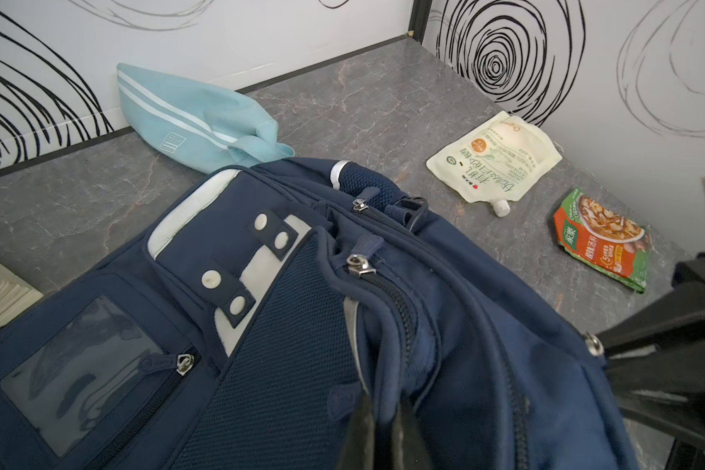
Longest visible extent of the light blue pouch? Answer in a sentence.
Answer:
My estimate is 0.227 metres.
